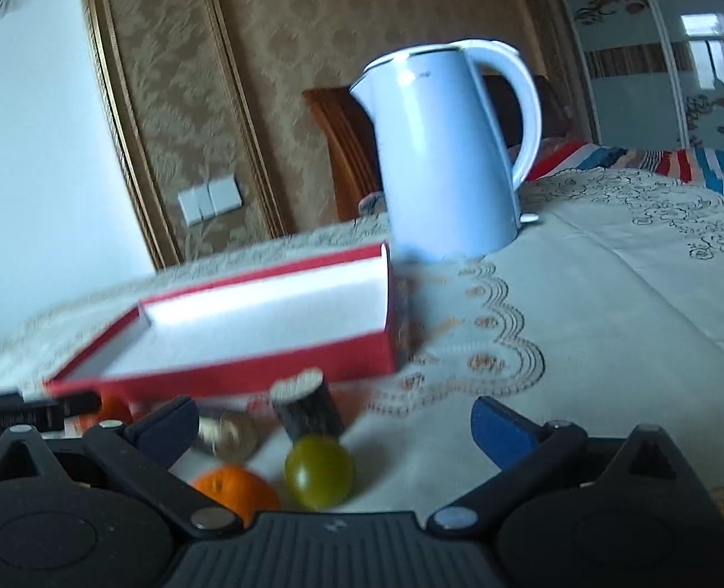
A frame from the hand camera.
Query: Could you estimate how far the spot at pixel (546, 357) is from the camera? Give it in millimeters. Return JSON.
Result: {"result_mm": 235}
Query: closer one? the spot at pixel (60, 296) / the spot at pixel (114, 396)
Return JSON.
Result: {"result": "spot at pixel (114, 396)"}
Query: Now determine: the spot at pixel (122, 467) or the spot at pixel (576, 55), which is farther from the camera? Return JSON.
Result: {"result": "spot at pixel (576, 55)"}
